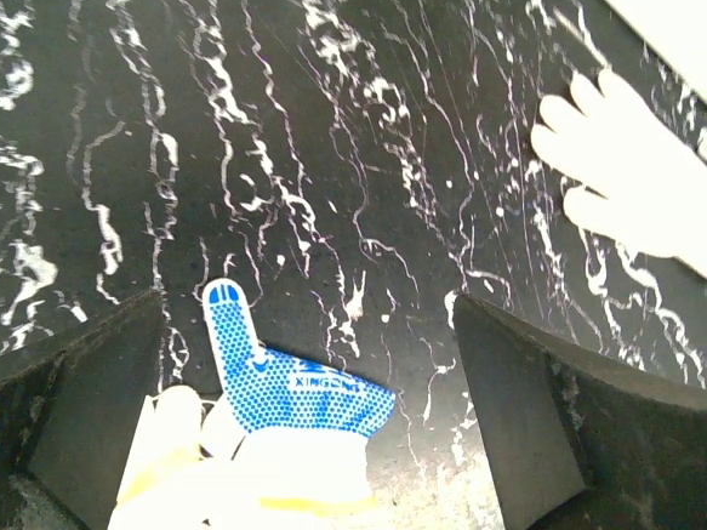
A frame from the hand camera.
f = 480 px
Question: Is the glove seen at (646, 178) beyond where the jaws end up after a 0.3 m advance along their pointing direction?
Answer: no

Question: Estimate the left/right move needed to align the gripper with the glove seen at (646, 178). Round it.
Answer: 12 in to the right

